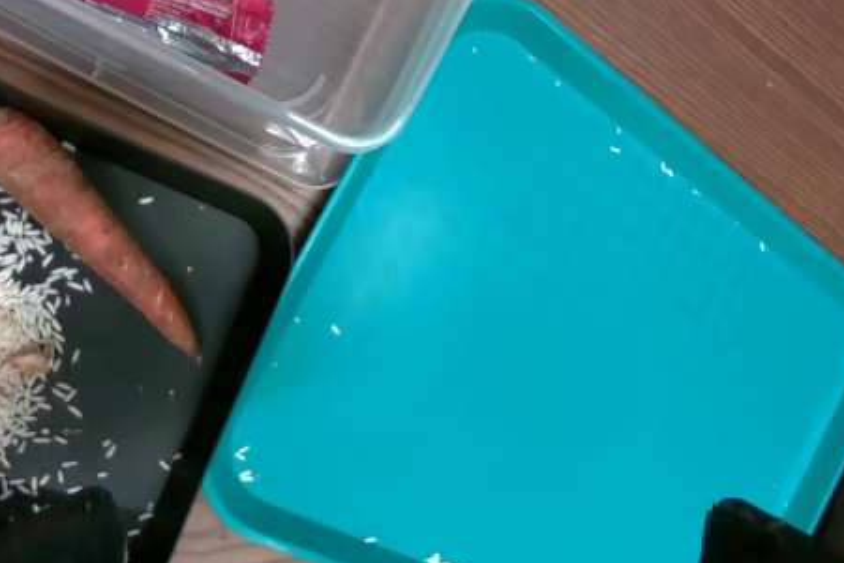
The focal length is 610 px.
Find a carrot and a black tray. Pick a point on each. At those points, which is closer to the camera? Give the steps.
Carrot: at (30, 166), depth ≈ 23.4 cm
Black tray: at (211, 229), depth ≈ 28.1 cm
Compare the depths: 23.4 < 28.1
Answer: carrot
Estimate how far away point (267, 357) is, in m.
0.296
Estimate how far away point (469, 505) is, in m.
0.349
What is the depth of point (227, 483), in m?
0.295
